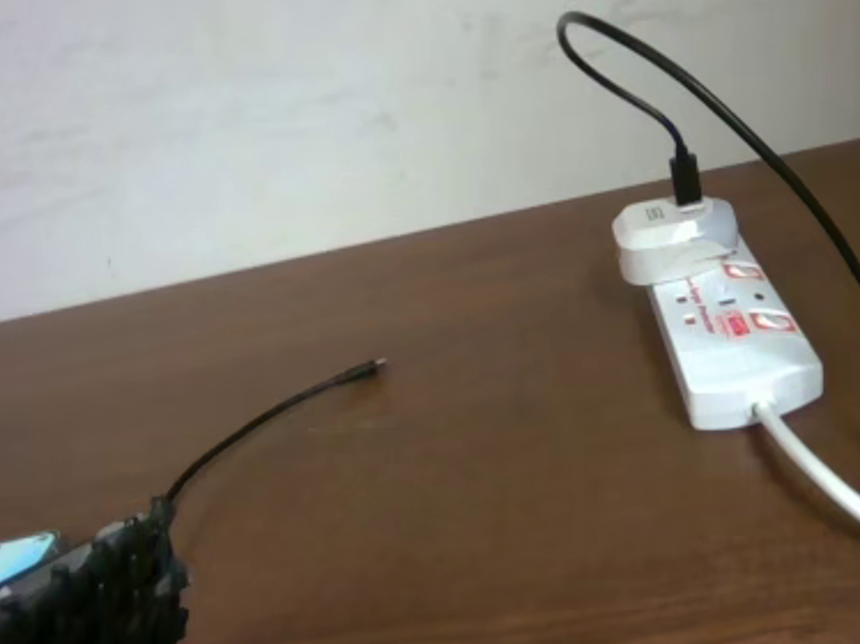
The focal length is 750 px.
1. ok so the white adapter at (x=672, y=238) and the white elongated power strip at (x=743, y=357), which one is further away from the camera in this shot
the white adapter
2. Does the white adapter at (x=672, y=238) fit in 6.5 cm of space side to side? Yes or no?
yes
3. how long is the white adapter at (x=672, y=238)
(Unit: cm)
That's around 7.0 cm.
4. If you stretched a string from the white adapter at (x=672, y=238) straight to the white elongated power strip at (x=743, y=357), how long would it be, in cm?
About 9.1 cm.
